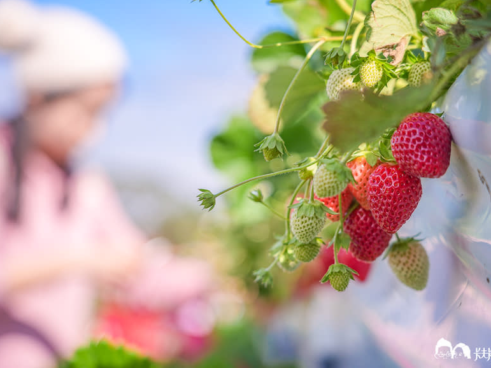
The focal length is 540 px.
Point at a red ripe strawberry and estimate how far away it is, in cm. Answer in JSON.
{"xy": [393, 196], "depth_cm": 28.2}
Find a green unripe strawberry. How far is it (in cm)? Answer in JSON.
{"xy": [409, 263], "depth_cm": 32.5}
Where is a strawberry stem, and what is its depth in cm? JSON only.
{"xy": [276, 174], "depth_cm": 28.3}
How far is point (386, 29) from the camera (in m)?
0.282
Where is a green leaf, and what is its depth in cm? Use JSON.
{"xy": [370, 114], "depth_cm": 24.5}
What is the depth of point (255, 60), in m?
0.454
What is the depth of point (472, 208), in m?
0.297
